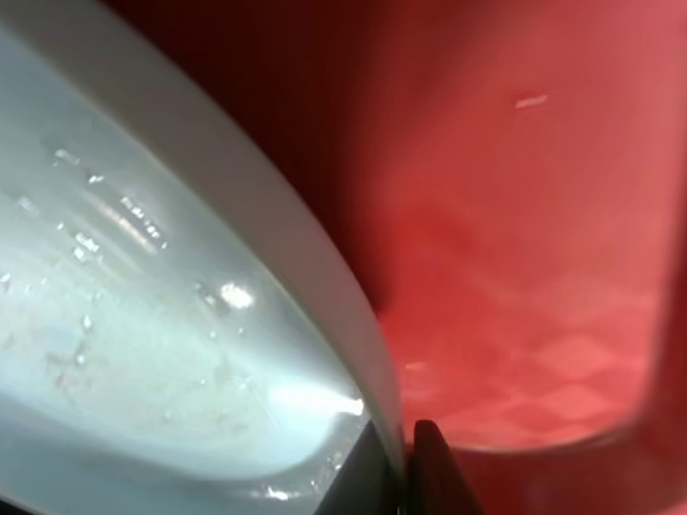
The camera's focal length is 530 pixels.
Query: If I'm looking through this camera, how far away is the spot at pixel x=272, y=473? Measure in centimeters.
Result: 14.4 centimeters
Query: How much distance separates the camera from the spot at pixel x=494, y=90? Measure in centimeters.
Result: 6.9 centimeters
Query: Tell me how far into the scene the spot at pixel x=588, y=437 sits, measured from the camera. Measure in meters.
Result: 0.121 meters
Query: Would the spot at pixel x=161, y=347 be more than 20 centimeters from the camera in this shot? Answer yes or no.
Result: No
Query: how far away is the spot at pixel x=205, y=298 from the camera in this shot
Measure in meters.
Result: 0.107 meters
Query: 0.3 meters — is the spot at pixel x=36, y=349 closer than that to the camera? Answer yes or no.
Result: Yes
